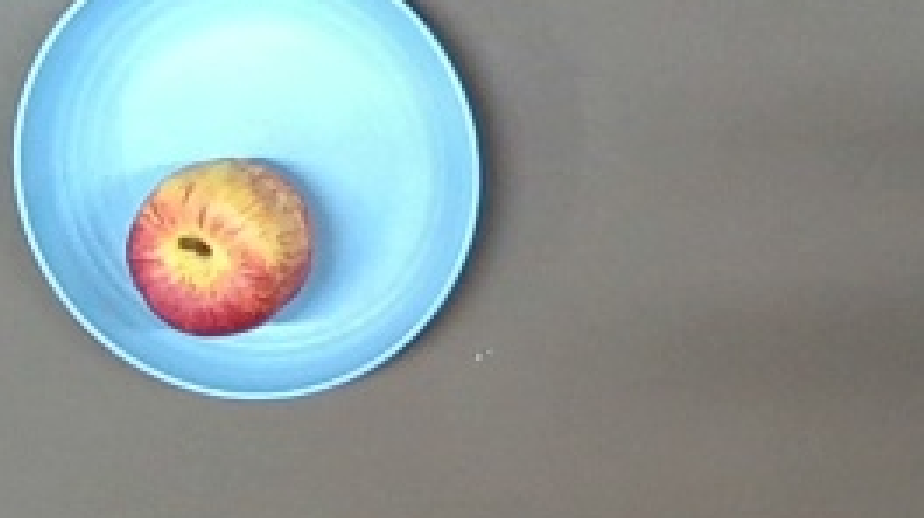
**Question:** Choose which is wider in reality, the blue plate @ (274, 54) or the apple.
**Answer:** The blue plate.

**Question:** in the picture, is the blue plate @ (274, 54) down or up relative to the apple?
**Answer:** Up.

